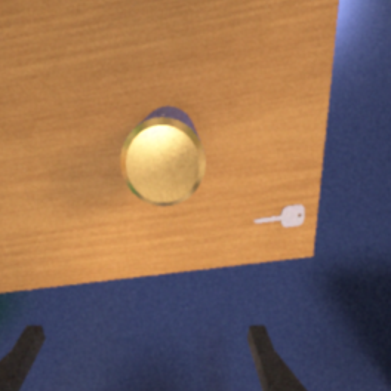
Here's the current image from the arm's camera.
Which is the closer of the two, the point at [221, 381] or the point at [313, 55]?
point at [313, 55]
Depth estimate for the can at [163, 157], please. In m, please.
0.20
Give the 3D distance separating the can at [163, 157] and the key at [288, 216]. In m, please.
0.20
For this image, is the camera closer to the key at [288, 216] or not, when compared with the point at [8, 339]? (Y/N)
Y.
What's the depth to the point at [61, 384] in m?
1.49
